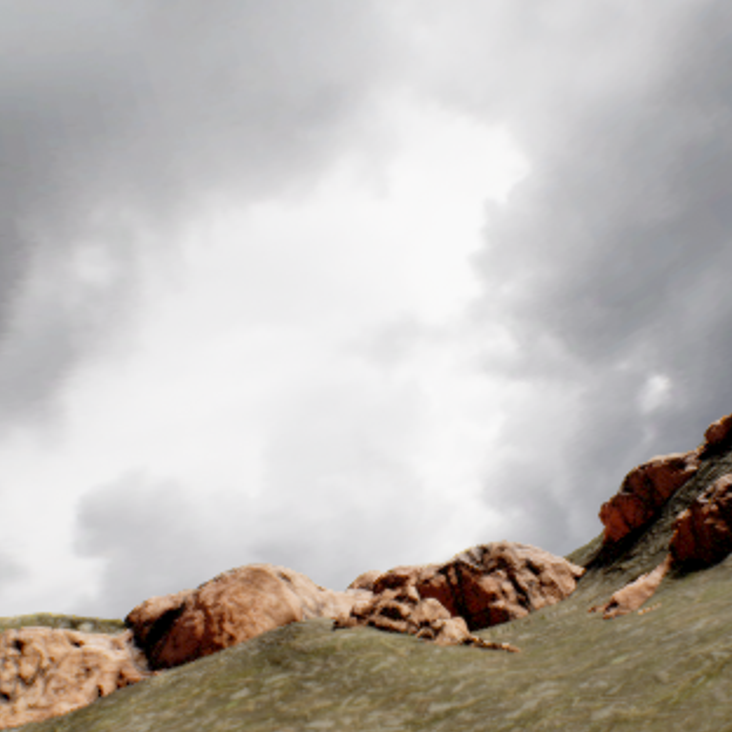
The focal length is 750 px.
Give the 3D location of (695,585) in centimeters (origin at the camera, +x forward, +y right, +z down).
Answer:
(2775, 1292, 869)

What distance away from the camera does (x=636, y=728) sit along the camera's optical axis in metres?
15.4

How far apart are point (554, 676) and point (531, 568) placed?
21.3 metres

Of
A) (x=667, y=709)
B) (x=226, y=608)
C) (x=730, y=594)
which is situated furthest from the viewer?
(x=226, y=608)

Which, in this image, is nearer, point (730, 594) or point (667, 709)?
point (667, 709)

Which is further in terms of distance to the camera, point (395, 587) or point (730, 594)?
point (395, 587)

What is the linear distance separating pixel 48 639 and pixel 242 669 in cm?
2176

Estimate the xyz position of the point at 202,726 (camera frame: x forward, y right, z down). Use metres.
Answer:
(26.67, -5.68, 12.98)

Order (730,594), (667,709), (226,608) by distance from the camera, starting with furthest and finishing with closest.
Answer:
(226,608)
(730,594)
(667,709)

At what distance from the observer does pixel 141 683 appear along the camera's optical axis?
40889 mm

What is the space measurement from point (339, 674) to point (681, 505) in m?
22.2

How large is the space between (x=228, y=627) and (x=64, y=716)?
31.5ft

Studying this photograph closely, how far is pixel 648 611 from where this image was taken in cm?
2819

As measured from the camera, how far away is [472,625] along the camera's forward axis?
133 ft

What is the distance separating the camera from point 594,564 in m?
44.6

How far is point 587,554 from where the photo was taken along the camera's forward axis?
51.0 metres

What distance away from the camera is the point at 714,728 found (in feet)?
44.4

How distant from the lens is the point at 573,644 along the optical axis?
27282 mm

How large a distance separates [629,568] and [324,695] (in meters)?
19.3

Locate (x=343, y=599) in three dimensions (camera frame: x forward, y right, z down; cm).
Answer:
(7329, -187, 2344)

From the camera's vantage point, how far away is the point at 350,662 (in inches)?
1181

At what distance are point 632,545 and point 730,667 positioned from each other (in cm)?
2696
